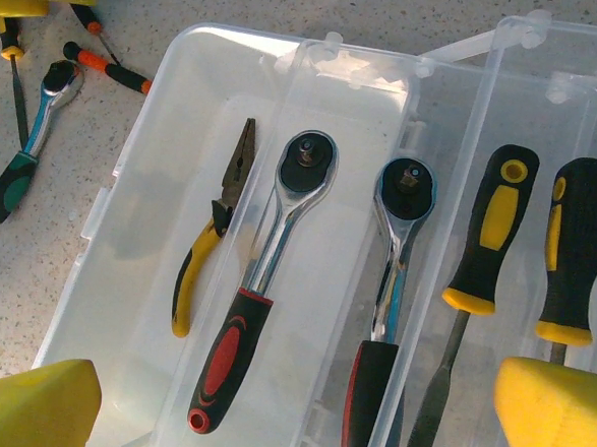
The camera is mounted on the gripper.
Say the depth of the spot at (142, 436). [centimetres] 26
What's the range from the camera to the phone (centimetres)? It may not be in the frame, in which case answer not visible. not visible
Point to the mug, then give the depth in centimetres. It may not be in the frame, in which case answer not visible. not visible
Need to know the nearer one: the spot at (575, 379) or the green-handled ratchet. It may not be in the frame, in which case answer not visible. spot at (575, 379)
